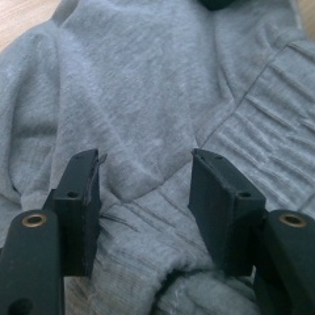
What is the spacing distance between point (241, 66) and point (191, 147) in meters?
0.07

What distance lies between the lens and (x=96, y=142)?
11.8 cm

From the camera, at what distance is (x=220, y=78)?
169 millimetres

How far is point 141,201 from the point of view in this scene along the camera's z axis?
0.378 ft

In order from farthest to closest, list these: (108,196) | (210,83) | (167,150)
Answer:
(210,83), (167,150), (108,196)

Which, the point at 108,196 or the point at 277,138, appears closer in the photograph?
the point at 108,196

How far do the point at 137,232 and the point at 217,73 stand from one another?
0.11 metres

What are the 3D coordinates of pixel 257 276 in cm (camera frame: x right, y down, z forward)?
(2.5, 3.0, 7.5)

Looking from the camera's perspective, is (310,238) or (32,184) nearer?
(310,238)

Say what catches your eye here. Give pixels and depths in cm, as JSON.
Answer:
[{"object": "ribbed grey cloth", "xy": [147, 98], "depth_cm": 13.8}]

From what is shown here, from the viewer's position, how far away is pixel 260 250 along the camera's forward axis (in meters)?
0.07

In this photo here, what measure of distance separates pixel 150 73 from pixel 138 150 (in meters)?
0.04

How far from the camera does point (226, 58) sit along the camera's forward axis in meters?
0.17

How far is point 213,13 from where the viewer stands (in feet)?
0.61

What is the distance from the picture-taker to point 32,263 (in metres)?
0.05

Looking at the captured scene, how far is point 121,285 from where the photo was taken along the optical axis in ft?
0.28

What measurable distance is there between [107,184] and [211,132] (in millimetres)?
62

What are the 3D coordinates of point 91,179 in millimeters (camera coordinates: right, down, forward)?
(-20, 6, 82)
